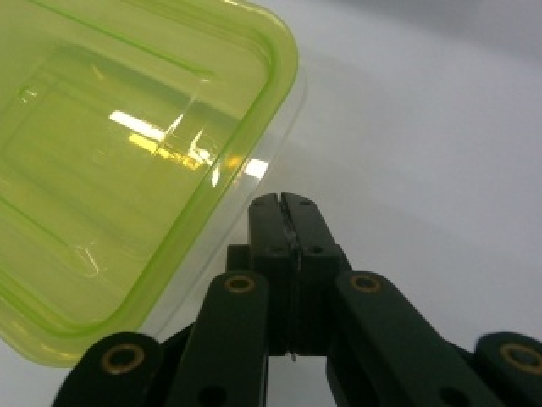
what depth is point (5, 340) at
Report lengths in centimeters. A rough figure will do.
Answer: roughly 13 cm
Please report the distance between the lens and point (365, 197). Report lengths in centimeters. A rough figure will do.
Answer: roughly 14 cm
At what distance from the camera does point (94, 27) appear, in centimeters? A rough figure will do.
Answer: roughly 18 cm
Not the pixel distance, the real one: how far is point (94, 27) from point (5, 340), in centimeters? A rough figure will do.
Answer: roughly 15 cm
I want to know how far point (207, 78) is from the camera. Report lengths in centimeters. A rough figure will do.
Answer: roughly 16 cm
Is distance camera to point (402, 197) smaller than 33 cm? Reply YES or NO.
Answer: YES
